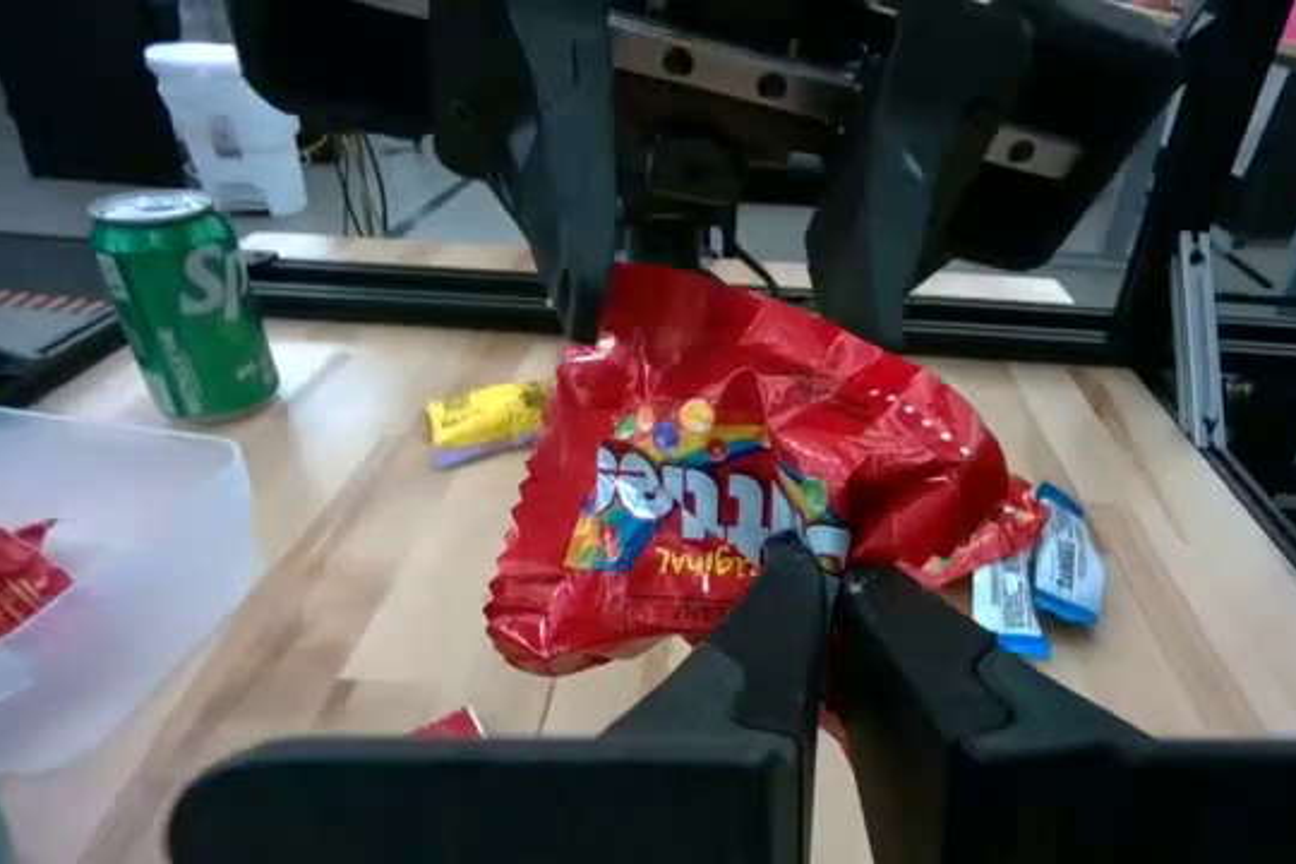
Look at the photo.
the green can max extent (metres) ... 0.125
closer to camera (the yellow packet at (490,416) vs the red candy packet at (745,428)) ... red candy packet
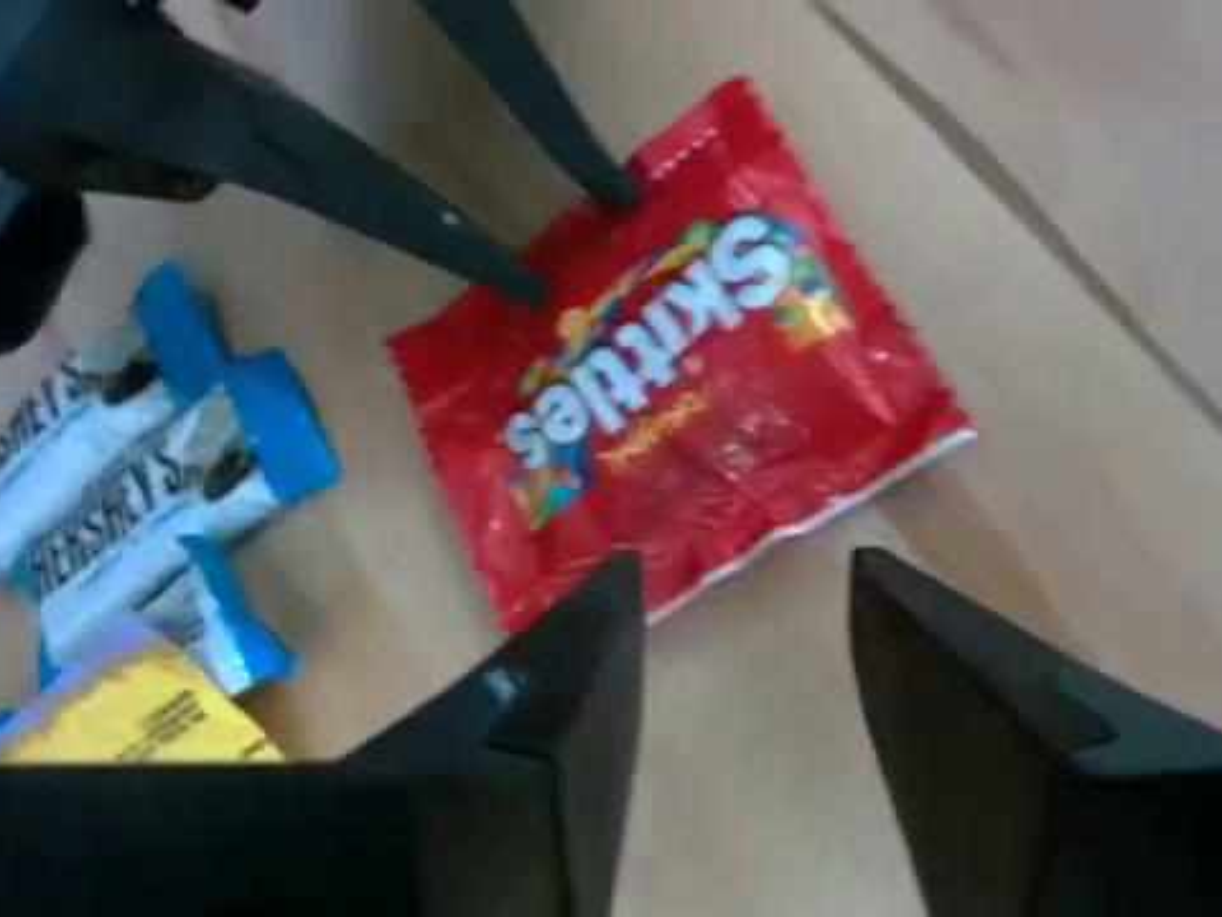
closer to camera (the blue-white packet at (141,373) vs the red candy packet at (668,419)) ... red candy packet
